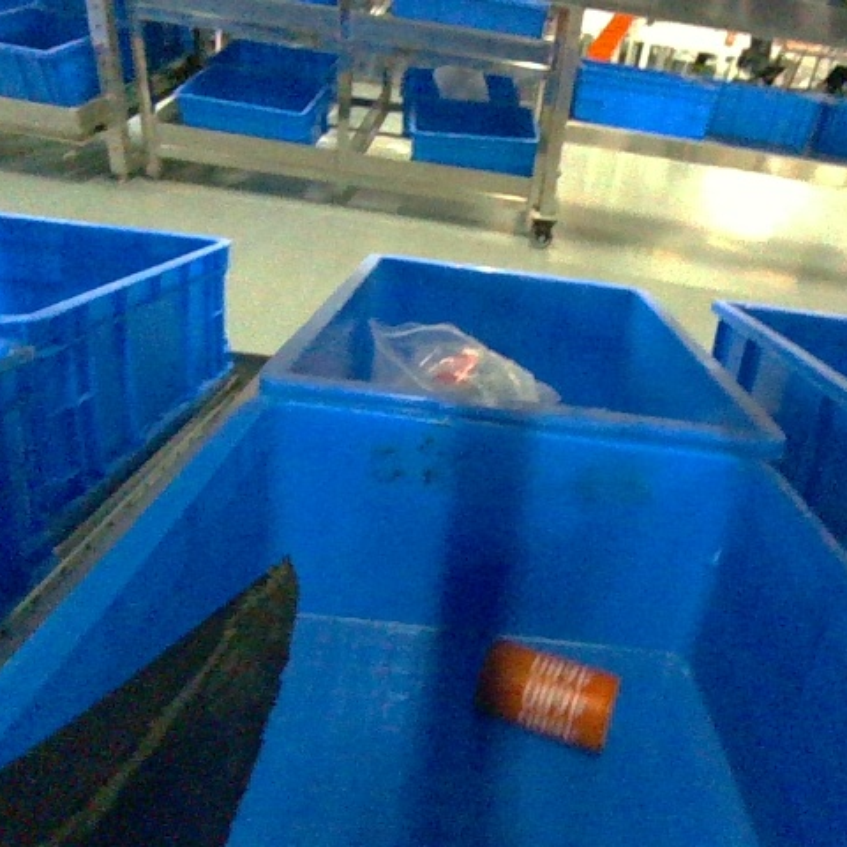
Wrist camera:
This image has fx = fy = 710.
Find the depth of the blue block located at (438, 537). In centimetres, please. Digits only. 45.6
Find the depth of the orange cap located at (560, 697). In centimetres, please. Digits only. 40.5
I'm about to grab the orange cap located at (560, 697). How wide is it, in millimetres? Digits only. 44
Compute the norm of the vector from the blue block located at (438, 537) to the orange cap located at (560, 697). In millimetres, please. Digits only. 124
